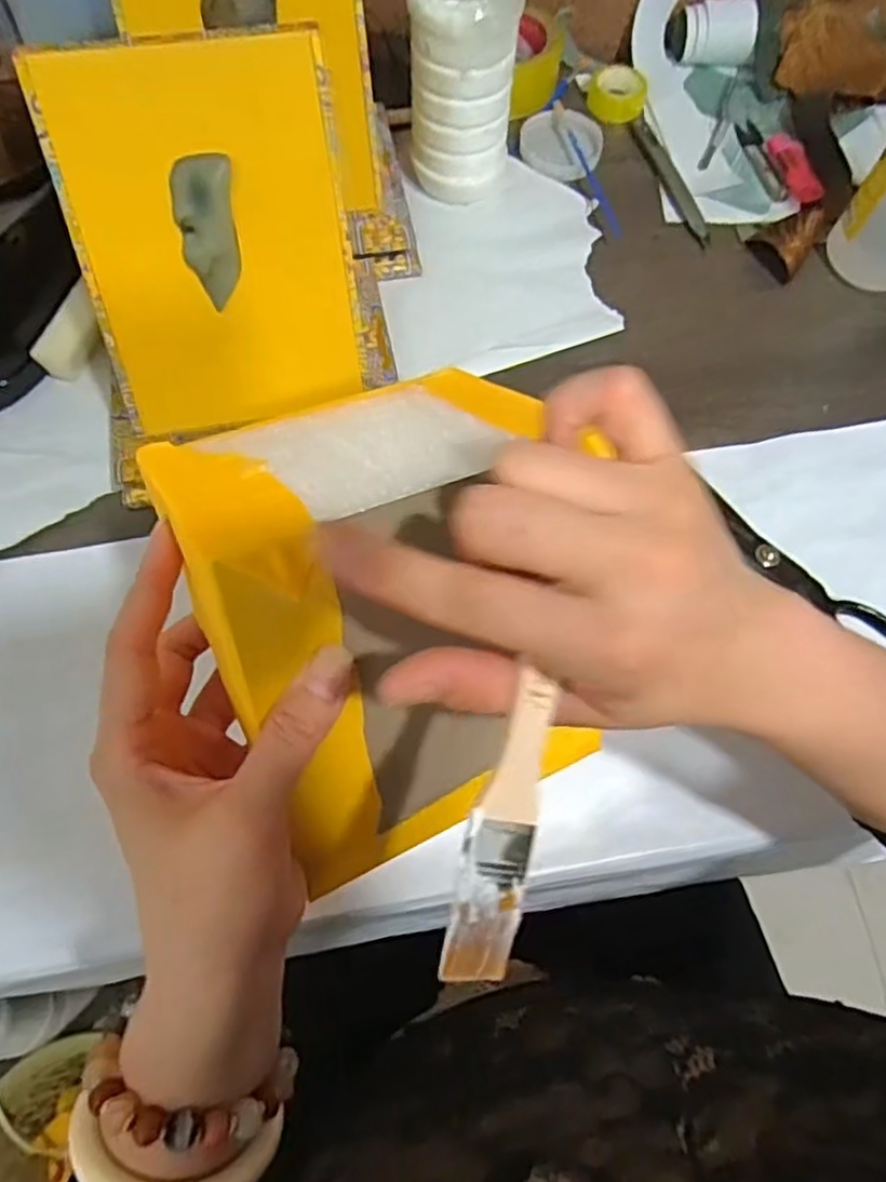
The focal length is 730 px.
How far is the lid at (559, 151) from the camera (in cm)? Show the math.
Edges: (519, 144), (603, 144)
Actual size ≈ 7.5 cm
Size in the image = 603 − 519 = 84 px
Depth = focal length × actual size / size in the image = 730 × 7.5 / 84 = 65.2 cm
